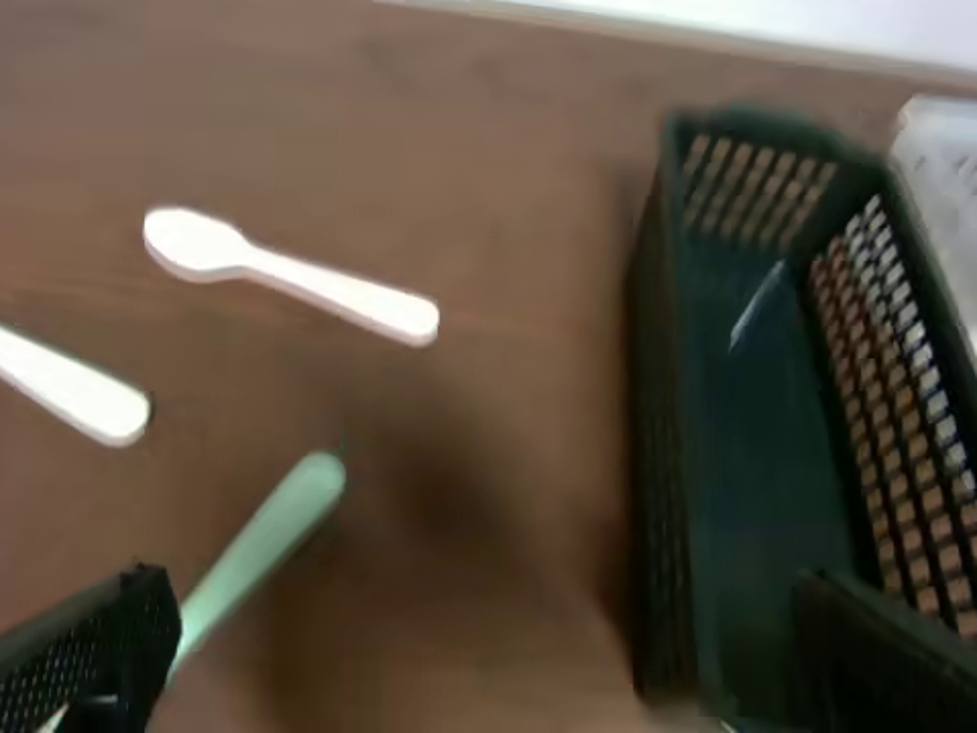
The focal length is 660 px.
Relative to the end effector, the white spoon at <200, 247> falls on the left.
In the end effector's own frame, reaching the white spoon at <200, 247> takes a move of 6 inches to the left, 1 inch down and 11 inches forward.
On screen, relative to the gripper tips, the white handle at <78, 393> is higher.
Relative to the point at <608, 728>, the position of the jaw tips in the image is higher.
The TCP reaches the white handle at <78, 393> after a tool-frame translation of 7 inches to the left, 3 inches down and 7 inches forward.
